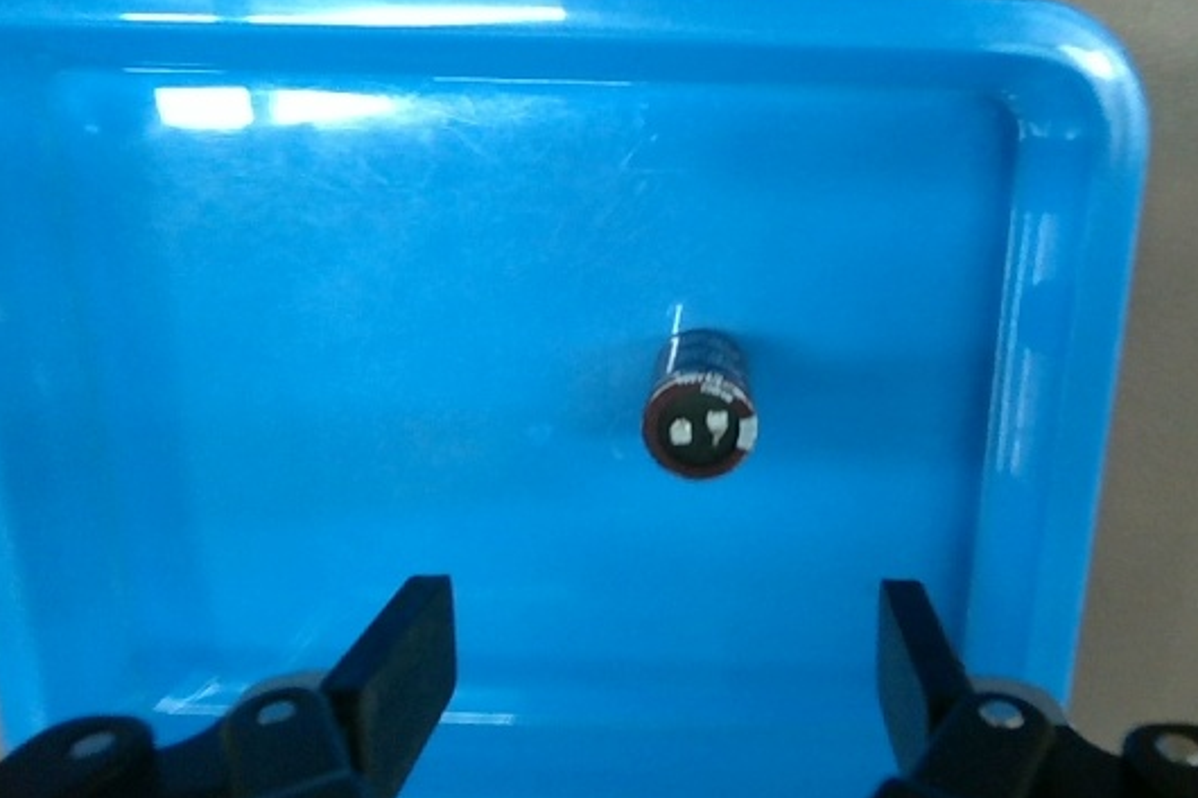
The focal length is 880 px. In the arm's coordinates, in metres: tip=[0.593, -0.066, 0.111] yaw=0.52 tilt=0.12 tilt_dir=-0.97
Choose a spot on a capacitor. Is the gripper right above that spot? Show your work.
Capacitor: at (699, 419)
Where the gripper would land: (677, 489)
Error right in the image: about 0.006 m
Error up in the image: about 0.020 m
Image right, in the arm's axes = (cos(yaw), sin(yaw)) = (cos(0.52), sin(0.52)) = (0.868, 0.497)
Image up, in the arm's axes = (-sin(yaw), cos(yaw)) = (-0.497, 0.868)
Move = error right * image right + error up * image up = 0.006 * (0.868, 0.497) + 0.020 * (-0.497, 0.868) = (-0.005, 0.020) m
Goal = tip + move = (0.593, -0.066) + (-0.005, 0.020) = (0.588, -0.046) m
Length of the move = sqrt((-0.005)^2 + 0.020^2) = 0.021 m
Lined up (within 0.02 m)? 0.021 >= 0.02, so no
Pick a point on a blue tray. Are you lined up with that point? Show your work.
Blue tray: at (353, 249)
Where the gripper would land: (677, 489)
Error right in the image: about -0.098 m
Error up in the image: about 0.060 m
Image right, in the arm's axes = (cos(yaw), sin(yaw)) = (cos(0.52), sin(0.52)) = (0.868, 0.497)
Image up, in the arm's axes = (-sin(yaw), cos(yaw)) = (-0.497, 0.868)
Move = error right * image right + error up * image up = -0.098 * (0.868, 0.497) + 0.060 * (-0.497, 0.868) = (-0.115, 0.003) m
Goal = tip + move = (0.593, -0.066) + (-0.115, 0.003) = (0.478, -0.063) m
Length of the move = sqrt((-0.115)^2 + 0.003^2) = 0.115 m
Lined up (within 0.02 m)? 0.115 >= 0.02, so no
